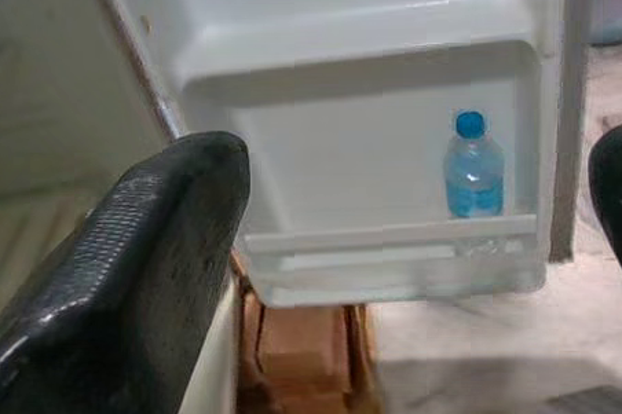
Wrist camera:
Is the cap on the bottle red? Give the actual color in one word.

Blue

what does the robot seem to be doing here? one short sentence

It seems to be putting a bottle in or taking it out of an open fridge's door shelf.

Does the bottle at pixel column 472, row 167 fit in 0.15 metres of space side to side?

Yes

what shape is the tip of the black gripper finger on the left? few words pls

Blunt with rounded corners

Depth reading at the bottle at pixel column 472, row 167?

About 0.557 metres

